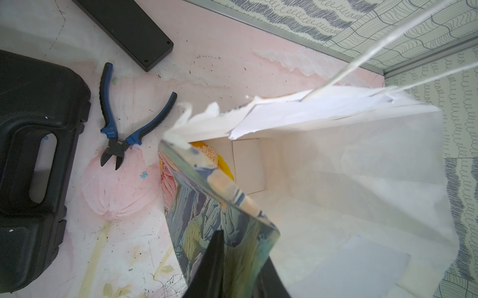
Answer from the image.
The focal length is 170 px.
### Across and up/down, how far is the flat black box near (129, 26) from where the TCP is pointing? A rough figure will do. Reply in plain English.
Needs 7 inches to the left and 5 inches up to point at the flat black box near (129, 26).

